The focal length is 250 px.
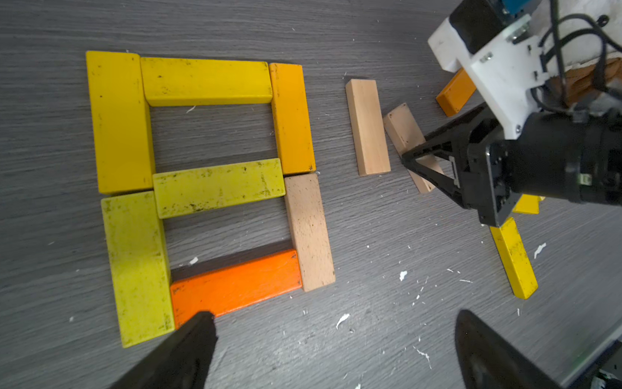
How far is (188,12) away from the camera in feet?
0.693

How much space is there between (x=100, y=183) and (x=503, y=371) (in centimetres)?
22.1

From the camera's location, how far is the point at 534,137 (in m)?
0.154

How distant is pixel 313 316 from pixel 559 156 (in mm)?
209

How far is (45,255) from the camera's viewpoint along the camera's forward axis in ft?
0.558

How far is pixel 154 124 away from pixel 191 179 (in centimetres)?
5.1

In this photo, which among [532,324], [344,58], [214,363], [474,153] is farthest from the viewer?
[532,324]

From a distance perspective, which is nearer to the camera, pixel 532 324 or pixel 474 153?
pixel 474 153

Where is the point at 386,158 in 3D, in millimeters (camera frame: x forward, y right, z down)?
(243, 76, -33)

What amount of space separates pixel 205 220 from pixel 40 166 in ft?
0.340

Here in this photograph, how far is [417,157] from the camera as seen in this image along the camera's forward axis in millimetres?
234

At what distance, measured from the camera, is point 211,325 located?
0.101m

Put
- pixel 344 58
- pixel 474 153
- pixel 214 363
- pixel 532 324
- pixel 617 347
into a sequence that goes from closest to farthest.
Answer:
pixel 474 153, pixel 214 363, pixel 344 58, pixel 532 324, pixel 617 347

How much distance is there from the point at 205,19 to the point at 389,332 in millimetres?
315

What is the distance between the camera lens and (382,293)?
0.243 meters

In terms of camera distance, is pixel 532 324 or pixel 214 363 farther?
pixel 532 324

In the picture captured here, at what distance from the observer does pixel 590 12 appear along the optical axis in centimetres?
29.0

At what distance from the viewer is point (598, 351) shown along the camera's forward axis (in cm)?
34.4

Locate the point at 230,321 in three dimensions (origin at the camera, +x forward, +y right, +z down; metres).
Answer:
(0.199, -0.061, 0.091)

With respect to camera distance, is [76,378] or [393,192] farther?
[393,192]

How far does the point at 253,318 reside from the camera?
8.06 inches

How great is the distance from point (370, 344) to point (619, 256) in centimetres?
51.0

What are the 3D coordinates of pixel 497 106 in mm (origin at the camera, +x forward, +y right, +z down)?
(156, 124, -55)
